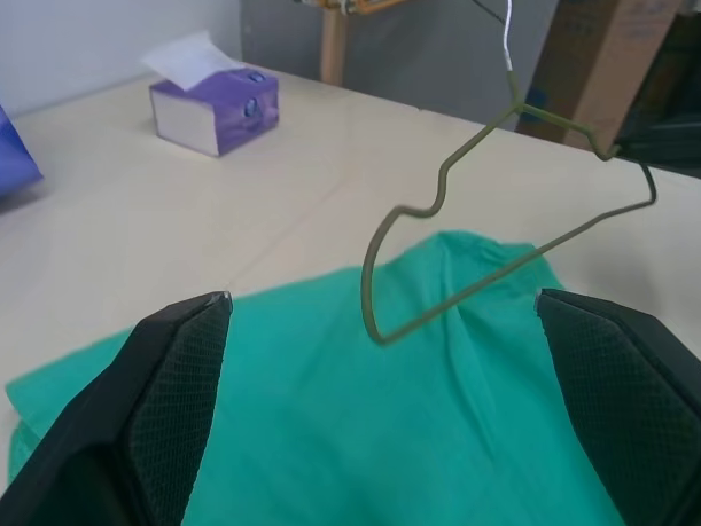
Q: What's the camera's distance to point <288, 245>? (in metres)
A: Looks like 0.371 m.
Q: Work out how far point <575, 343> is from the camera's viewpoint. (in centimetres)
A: Point <575, 343> sits about 8.8 cm away.
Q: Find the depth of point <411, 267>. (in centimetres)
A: Somewhere near 32.0 cm.
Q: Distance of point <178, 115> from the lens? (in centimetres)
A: 47.8 cm, roughly.
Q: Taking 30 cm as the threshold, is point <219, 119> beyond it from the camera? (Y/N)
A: Y.
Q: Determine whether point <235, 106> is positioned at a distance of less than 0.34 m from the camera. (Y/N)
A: N.
